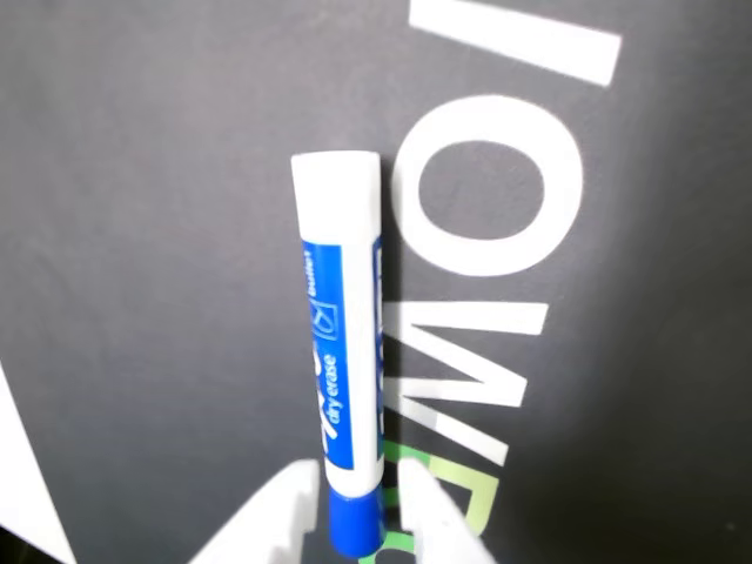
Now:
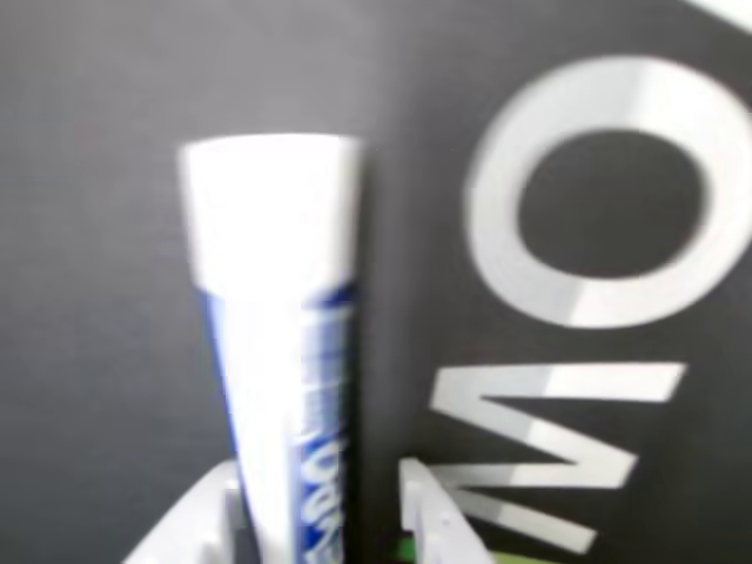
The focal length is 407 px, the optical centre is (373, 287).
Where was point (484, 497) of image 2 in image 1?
[424, 407]
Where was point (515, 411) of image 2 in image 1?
[436, 338]
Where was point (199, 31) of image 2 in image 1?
[245, 98]
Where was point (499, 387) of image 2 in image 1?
[423, 318]
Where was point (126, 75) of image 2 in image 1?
[211, 122]
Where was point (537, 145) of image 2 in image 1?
[424, 155]
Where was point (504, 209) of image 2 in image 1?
[411, 194]
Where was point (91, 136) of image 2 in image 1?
[193, 153]
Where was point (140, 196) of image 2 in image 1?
[216, 186]
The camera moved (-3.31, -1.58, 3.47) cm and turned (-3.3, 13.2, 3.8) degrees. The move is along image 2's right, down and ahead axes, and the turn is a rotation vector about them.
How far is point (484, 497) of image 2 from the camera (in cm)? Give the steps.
Match in image 1: (424, 407)
Lens distortion: small
With the camera's turn undone = (424, 407) rotated by (3.3, -13.2, -3.8) degrees = (337, 381)
Shift in x = 337 - 484 = -147 px
Pixels from centre = 337 - 373 = -36 px
Depth = (focal length * move right - pixels from centre * move ahead) / shift = (407 * (-3.31) - (-36) * 3.47) / (-147) = (-1347.17 - (-124.92)) / (-147) = -1222.25 / (-147) = 8.3 cm
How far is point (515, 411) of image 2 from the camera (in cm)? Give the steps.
Match in image 1: (436, 338)
Lens distortion: small
With the camera's turn undone = (436, 338) rotated by (3.3, -13.2, -3.8) degrees = (344, 313)
Shift in x = 344 - 515 = -171 px
Pixels from centre = 344 - 373 = -29 px
Depth = (focal length * move right - pixels from centre * move ahead) / shift = (407 * (-3.31) - (-29) * 3.47) / (-171) = (-1347.17 - (-100.63)) / (-171) = -1246.54 / (-171) = 7.3 cm
